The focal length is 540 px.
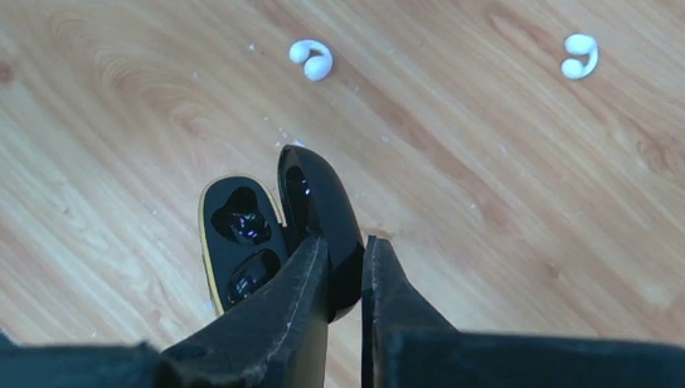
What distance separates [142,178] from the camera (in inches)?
13.64

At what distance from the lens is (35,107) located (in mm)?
352

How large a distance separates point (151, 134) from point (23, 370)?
0.332m

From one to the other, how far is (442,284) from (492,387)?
12.20 inches

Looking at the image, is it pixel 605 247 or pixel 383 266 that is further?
pixel 605 247

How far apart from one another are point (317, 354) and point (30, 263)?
292 mm

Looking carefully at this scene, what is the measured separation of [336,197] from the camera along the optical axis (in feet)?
0.489

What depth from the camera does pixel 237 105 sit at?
34.7 cm

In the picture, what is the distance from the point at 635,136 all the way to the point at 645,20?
0.077 metres

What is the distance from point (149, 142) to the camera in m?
0.348

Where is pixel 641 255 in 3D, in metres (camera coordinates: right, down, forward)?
(0.187, 0.038, 0.331)

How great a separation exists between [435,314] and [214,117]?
0.284 m

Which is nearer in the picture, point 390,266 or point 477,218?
point 390,266

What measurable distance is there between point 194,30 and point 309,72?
8.3 centimetres

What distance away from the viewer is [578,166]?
33.6 cm

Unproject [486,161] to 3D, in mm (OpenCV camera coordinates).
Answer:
(91, -20, 338)

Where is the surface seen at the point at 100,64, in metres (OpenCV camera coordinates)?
(-0.156, -0.084, 0.352)

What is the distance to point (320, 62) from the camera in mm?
335

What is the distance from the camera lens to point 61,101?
1.153 ft

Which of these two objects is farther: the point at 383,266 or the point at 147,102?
the point at 147,102

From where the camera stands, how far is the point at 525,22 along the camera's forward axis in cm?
34.2
